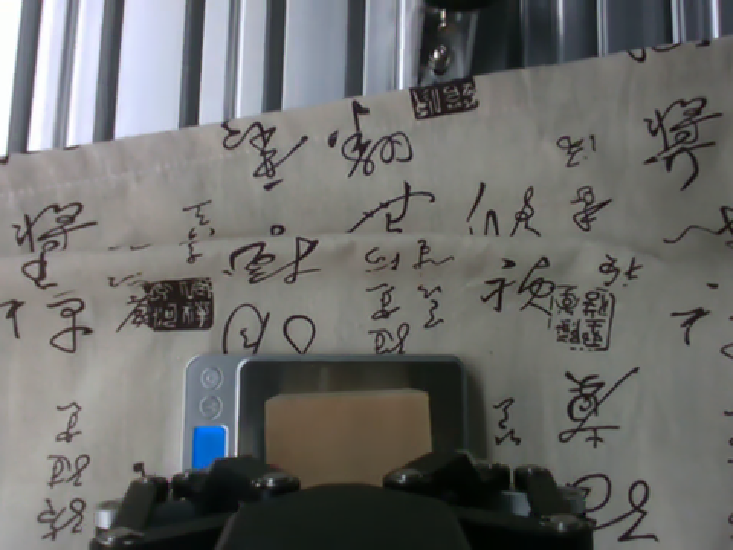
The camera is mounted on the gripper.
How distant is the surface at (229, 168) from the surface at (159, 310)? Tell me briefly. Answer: About 72 mm, straight-line.
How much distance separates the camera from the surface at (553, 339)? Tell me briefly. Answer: It's roughly 317 mm from the lens.
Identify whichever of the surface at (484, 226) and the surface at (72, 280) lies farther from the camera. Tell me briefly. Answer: The surface at (484, 226) is deeper.
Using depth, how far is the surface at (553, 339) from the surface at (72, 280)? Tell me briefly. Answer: I'd say 210 mm.
